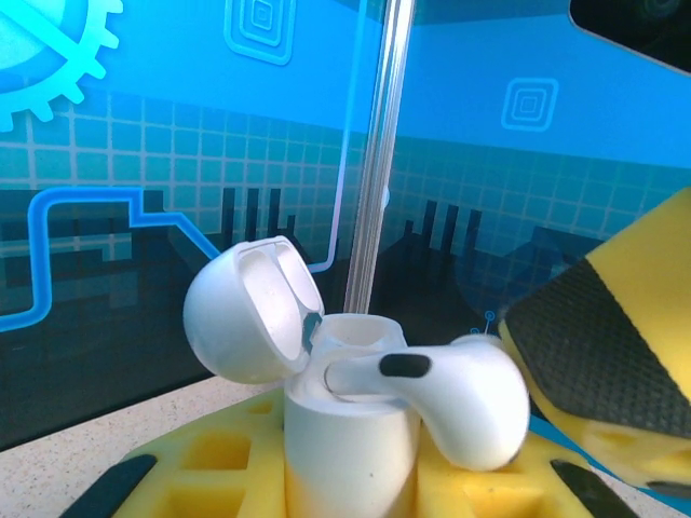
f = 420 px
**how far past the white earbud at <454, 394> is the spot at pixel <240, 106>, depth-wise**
0.534 metres

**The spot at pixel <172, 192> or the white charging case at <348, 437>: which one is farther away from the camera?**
the spot at pixel <172, 192>

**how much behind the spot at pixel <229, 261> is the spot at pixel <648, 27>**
0.038 metres

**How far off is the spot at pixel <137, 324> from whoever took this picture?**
0.554 metres

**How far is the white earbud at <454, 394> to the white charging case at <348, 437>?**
0.015 metres

